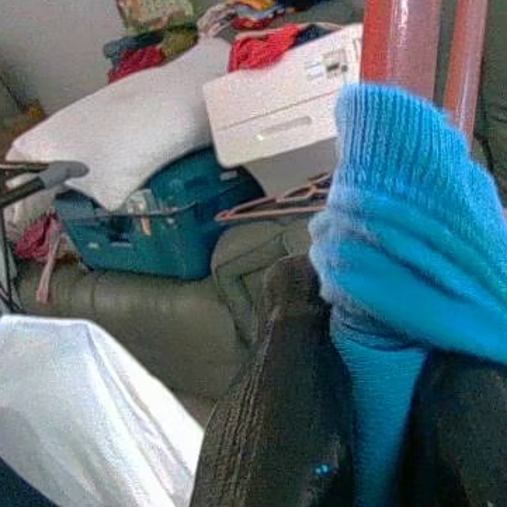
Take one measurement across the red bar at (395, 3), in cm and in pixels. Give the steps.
Actual size ≈ 1.0 cm
Endpoints: (367, 1), (440, 7)
Size in pixels = √((440 − 367)² + (7 − 1)²) = 73 px
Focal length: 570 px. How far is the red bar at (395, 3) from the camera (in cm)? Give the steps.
Distance from the camera = focal length × actual size / size in pixels = 570 × 1.0 / 73 = 7.8 cm
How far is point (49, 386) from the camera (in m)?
0.622
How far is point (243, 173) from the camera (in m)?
1.286
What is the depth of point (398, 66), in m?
0.078
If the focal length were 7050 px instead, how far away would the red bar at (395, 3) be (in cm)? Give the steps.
Distance from the camera = focal length × actual size / size in pixels = 7050 × 1.0 / 73 = 96.6 cm
